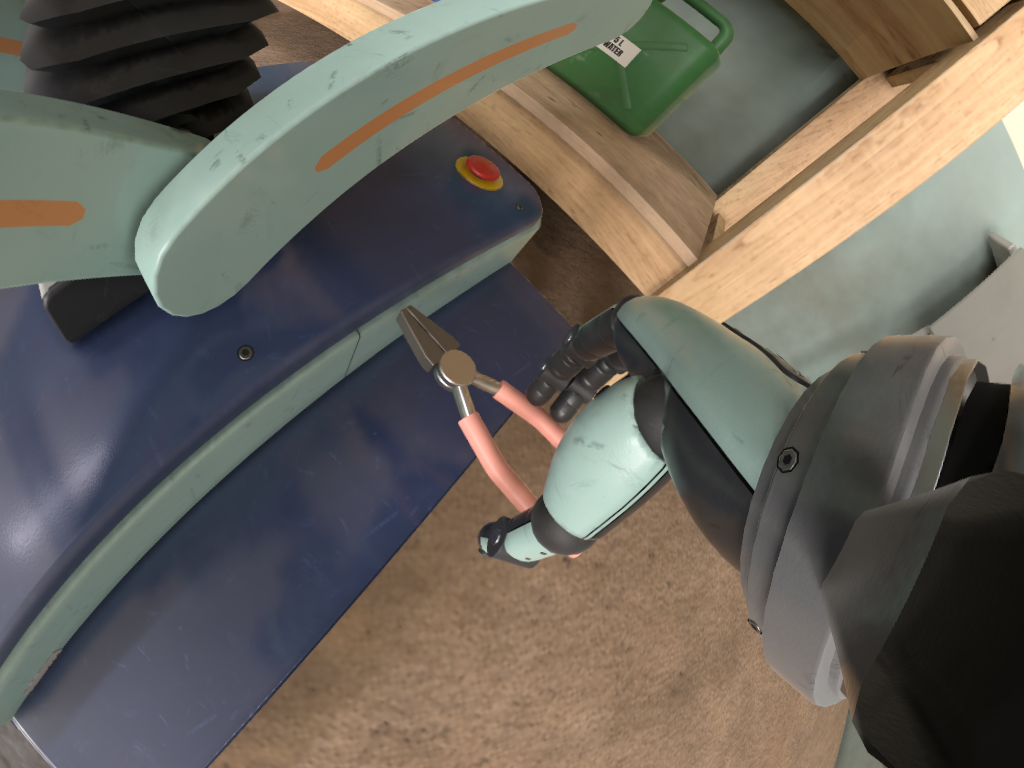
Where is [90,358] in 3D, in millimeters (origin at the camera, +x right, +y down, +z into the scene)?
(-187, -11, 96)

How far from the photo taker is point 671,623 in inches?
17.79

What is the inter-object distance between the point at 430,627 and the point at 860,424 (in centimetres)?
37.3

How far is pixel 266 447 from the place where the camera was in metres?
0.188

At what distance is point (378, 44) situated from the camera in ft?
0.281

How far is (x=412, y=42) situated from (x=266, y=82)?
28.1cm

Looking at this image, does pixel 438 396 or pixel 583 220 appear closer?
pixel 438 396

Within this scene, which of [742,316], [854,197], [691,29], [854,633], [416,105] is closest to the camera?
[854,633]

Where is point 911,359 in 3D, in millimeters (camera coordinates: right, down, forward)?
(52, -3, 31)

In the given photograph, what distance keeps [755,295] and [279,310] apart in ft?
1.366

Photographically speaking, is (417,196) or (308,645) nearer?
(308,645)

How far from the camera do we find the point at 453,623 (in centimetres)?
31.9

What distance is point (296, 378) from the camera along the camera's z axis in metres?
0.167

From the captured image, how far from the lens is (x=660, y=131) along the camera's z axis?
72.5 centimetres

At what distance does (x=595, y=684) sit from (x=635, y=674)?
0.072 meters

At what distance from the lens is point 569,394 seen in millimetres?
205

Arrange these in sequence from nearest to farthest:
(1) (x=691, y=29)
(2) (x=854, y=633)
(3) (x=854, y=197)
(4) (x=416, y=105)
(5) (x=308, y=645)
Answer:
(2) (x=854, y=633), (4) (x=416, y=105), (5) (x=308, y=645), (3) (x=854, y=197), (1) (x=691, y=29)

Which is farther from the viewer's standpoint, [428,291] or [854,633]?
[428,291]

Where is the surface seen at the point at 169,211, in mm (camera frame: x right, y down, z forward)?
(-101, -51, 74)

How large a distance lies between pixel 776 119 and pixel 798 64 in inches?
6.03

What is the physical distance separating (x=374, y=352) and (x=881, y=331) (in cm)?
112.3

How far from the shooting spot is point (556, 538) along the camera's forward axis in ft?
0.341

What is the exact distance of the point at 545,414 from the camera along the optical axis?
0.689 ft
